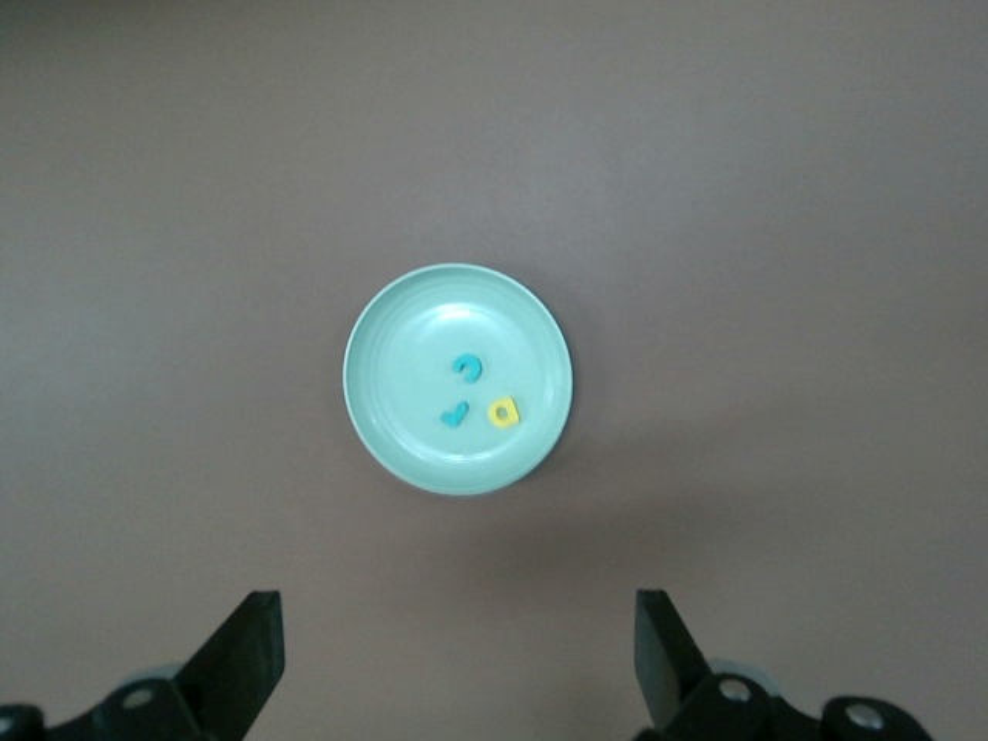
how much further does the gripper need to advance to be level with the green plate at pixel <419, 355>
Around 36.9 centimetres forward.
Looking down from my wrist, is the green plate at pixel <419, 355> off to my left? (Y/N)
Y
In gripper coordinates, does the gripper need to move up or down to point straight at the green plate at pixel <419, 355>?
Move up.
